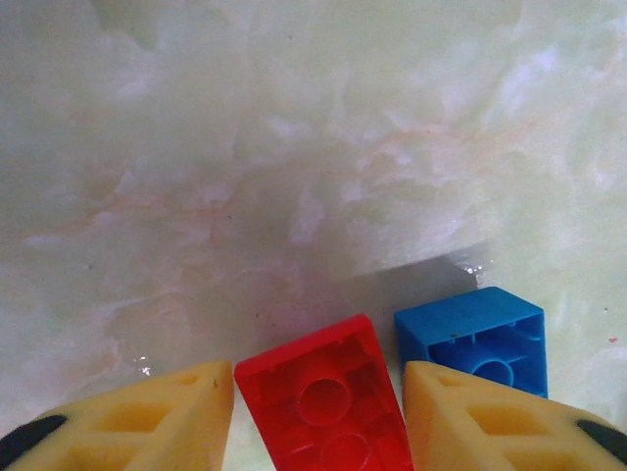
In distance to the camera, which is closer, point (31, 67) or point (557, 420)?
point (557, 420)

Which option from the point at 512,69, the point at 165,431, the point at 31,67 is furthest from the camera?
the point at 512,69

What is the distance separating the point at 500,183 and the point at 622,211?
0.045 meters

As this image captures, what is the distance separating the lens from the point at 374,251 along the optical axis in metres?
0.107

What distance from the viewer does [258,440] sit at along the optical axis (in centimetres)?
11.1

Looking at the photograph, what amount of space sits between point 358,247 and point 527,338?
4.8cm

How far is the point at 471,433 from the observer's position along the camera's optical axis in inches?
2.34

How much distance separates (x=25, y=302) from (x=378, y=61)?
0.346 feet

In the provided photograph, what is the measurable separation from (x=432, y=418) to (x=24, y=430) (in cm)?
6.9

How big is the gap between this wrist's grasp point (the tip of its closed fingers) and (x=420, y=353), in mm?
25

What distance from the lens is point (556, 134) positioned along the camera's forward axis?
0.110 metres

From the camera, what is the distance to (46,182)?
8.9 centimetres

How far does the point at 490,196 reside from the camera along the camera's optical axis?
110 millimetres

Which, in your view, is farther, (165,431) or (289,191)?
(289,191)

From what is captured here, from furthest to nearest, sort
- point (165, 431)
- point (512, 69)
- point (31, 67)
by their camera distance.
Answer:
point (512, 69)
point (31, 67)
point (165, 431)

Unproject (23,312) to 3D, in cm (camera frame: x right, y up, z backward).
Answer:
(-7.1, -1.9, -9.3)

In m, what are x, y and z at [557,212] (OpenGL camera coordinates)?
(0.074, 0.007, -0.115)

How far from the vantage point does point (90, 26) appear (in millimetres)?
84

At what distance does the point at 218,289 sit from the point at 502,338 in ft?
0.247

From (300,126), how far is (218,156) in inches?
0.85

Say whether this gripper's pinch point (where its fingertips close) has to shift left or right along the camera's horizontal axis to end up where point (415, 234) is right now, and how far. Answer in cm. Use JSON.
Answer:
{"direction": "right", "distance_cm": 2.8}

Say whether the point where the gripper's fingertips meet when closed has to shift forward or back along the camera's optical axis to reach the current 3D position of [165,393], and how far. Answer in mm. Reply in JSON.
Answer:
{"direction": "back", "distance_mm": 23}

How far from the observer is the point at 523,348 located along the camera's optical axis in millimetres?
98

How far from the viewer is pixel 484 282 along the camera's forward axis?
0.377ft

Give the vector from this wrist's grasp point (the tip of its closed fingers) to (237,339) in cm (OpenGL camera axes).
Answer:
(-2.2, 0.2, -0.9)

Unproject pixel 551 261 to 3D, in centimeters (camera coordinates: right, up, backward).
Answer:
(7.3, -0.8, -11.8)
